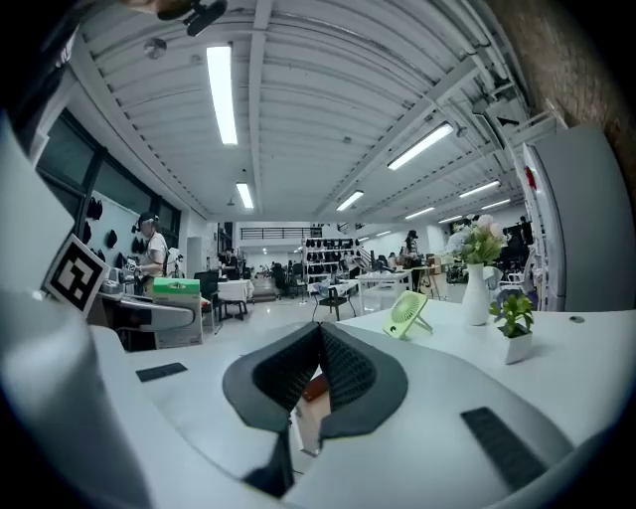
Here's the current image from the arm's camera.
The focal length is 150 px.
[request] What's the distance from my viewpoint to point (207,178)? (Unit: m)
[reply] In camera coordinates, point (207,178) has a depth of 2.56 metres.
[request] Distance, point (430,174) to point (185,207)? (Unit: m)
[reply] A string stretched from point (430,174) to point (185,207) would measure 6.12 metres.
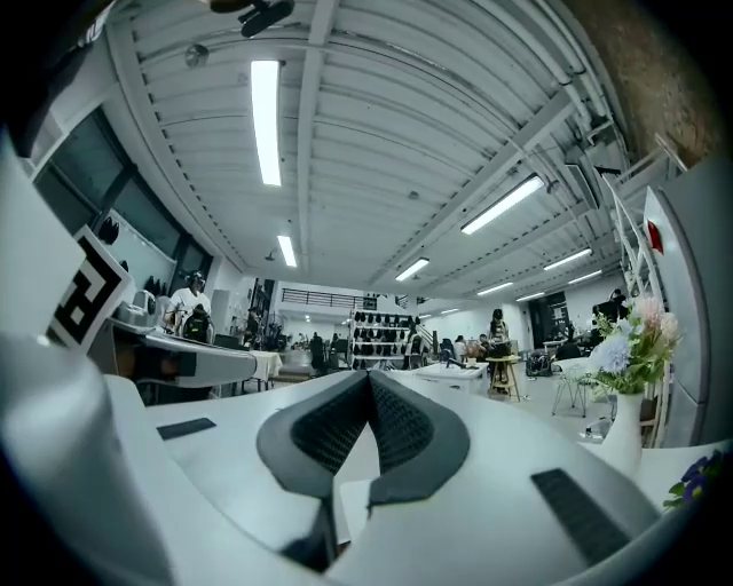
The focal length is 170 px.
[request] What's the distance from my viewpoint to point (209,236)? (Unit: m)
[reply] In camera coordinates, point (209,236) has a depth of 2.50 metres.
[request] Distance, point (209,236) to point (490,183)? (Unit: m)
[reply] A string stretched from point (209,236) to point (490,183) would measure 4.45 metres.
